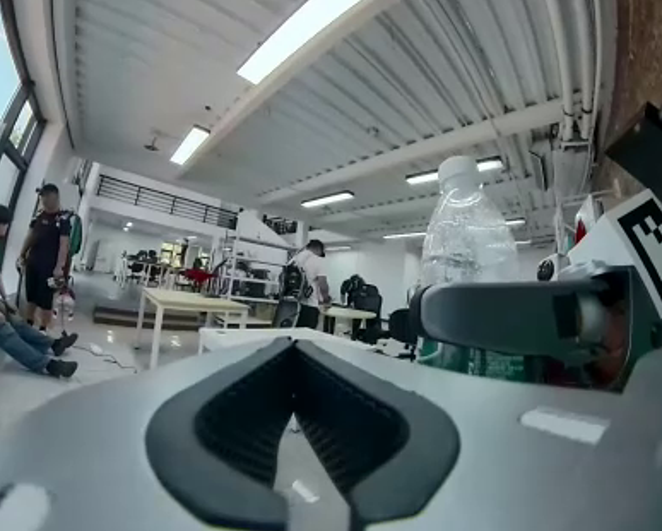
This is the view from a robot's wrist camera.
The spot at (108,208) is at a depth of 4.32 meters.
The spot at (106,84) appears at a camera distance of 1.68 meters.
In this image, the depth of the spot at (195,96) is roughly 2.08 meters.
